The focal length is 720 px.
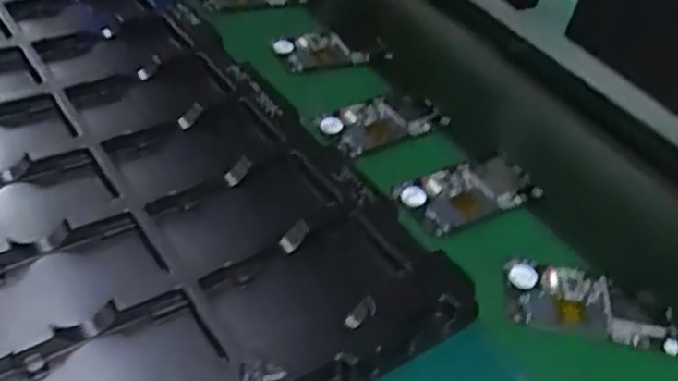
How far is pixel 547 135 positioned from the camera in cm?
81.1

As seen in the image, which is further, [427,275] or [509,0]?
[509,0]

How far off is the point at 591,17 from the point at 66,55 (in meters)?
0.520

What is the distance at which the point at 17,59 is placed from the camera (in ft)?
2.157

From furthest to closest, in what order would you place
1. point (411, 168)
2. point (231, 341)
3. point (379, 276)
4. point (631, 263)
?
point (631, 263) > point (411, 168) > point (379, 276) > point (231, 341)

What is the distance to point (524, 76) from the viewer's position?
2.730 feet

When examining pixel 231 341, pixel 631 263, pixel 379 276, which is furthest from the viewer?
pixel 631 263

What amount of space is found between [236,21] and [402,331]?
0.427 metres

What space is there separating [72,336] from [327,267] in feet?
0.567

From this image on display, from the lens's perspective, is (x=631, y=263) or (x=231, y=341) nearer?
(x=231, y=341)

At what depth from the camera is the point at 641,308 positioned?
1.754 feet

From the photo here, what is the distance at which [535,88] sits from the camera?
0.827m

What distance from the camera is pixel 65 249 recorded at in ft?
1.645

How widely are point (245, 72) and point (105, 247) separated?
228 mm

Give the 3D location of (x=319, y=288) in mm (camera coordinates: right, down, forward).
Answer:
(-14, 68, 497)

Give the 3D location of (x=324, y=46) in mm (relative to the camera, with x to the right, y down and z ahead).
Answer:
(-15, -155, 775)

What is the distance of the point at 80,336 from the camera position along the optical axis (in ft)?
1.484

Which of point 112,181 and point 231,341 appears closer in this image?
point 231,341

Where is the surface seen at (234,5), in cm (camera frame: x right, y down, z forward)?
(-11.7, -20.7, 80.0)

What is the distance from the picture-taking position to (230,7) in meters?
0.798

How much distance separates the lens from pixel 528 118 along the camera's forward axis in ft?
2.721

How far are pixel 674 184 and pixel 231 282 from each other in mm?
506

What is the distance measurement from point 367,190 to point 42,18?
0.390 metres
